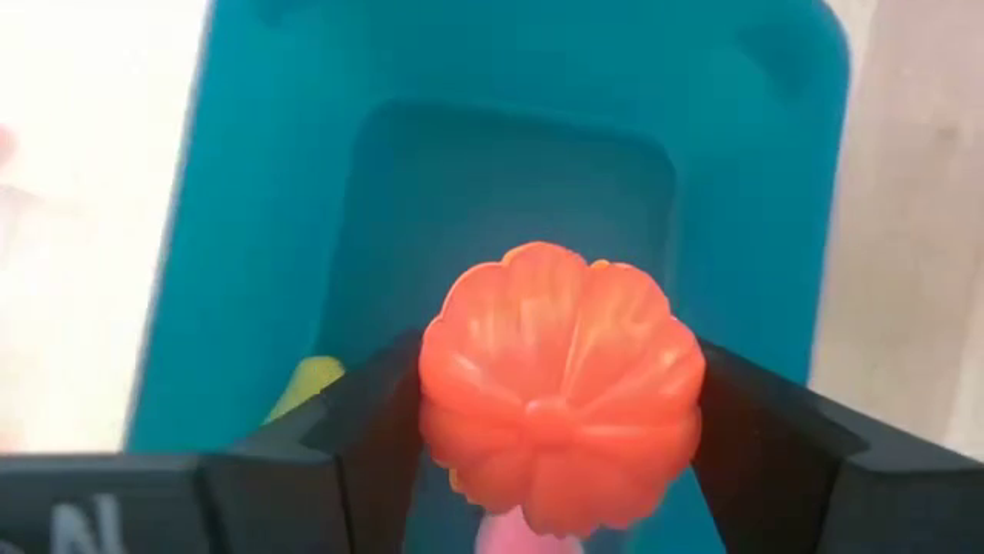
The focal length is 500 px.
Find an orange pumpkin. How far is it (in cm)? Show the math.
Pixel: (561, 360)
Edge pixels: (421, 380), (696, 399)
Size in the image = √((696 − 421)² + (399 − 380)²) = 276 px
Physical size ≈ 4.7 cm
Depth = focal length × physical size ÷ size in the image = 500 × 4.7 ÷ 276 = 8.5 cm
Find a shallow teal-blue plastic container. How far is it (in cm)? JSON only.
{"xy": [428, 131], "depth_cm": 16.6}
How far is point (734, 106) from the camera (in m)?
0.13
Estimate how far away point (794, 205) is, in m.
0.11
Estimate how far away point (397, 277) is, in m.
0.16
